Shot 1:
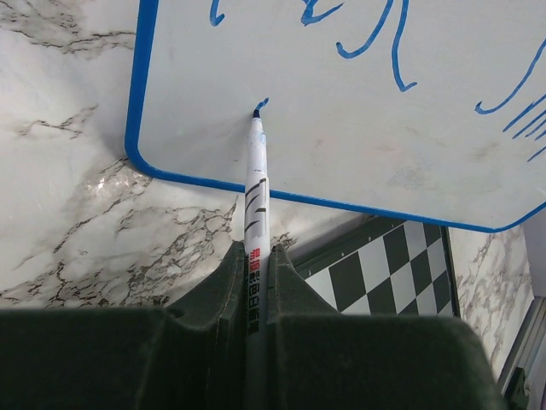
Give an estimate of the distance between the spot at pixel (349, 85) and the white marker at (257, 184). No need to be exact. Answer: 7 centimeters.
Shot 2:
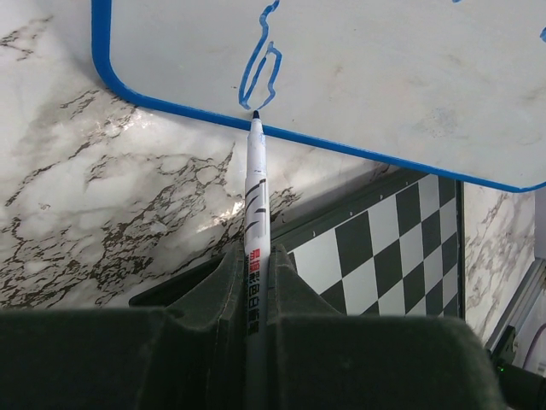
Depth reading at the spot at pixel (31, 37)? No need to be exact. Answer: 12 centimeters.
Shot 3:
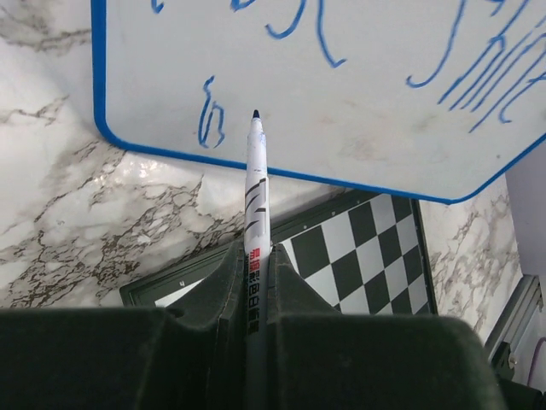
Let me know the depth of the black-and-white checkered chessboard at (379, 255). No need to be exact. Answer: 32 centimeters.
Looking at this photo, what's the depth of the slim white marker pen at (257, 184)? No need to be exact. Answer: 14 centimeters.
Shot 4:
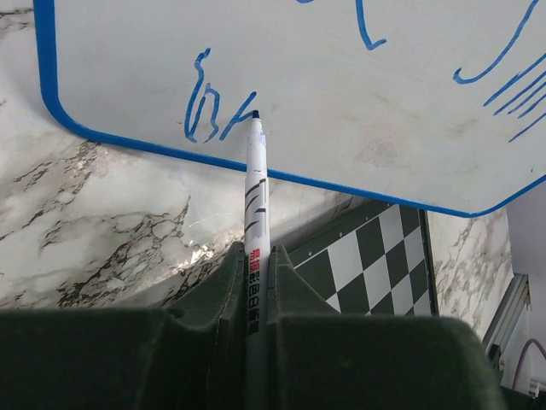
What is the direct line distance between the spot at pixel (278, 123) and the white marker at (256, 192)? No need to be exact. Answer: 4 centimeters.
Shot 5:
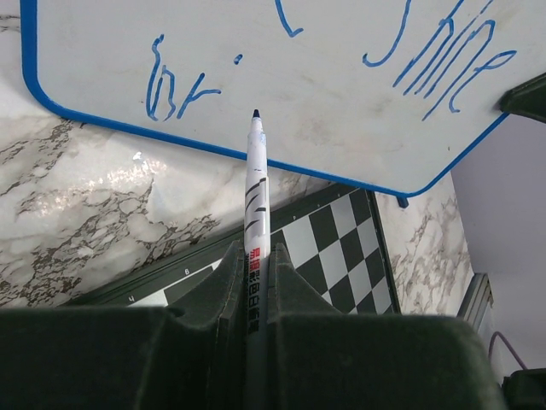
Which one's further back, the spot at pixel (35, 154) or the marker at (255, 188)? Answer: The spot at pixel (35, 154).
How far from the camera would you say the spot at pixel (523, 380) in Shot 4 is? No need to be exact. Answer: 71 centimeters.
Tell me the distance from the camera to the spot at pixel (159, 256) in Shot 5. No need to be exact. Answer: 21 centimeters.
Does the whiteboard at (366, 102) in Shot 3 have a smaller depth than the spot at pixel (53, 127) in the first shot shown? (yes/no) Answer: No.
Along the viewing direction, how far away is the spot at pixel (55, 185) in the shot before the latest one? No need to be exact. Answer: 15 centimeters.
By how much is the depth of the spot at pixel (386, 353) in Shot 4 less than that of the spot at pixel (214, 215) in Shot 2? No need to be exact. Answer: 14 centimeters.
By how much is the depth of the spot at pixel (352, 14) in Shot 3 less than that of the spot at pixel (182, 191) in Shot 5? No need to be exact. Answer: 7 centimeters.
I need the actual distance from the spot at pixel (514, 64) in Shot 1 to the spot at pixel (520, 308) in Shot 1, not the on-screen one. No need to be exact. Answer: 61 centimeters.
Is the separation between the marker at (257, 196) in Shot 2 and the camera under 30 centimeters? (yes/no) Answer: Yes.
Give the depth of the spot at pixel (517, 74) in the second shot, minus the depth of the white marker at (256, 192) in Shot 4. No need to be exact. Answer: 2 centimeters.
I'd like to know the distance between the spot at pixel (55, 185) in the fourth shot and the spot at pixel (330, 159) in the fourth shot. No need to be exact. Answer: 13 centimeters.
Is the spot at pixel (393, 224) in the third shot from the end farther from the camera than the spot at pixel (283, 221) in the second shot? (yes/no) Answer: Yes.
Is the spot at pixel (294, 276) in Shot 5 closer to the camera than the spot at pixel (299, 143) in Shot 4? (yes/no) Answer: Yes.
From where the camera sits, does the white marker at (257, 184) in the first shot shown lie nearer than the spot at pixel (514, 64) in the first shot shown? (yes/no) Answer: Yes.
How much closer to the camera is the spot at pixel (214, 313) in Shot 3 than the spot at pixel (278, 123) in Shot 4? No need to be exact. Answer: 8 centimeters.
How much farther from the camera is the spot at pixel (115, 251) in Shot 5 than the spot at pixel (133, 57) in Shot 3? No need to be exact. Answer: 3 centimeters.
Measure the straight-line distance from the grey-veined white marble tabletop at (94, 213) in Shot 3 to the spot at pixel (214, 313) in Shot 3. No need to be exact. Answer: 15 centimeters.
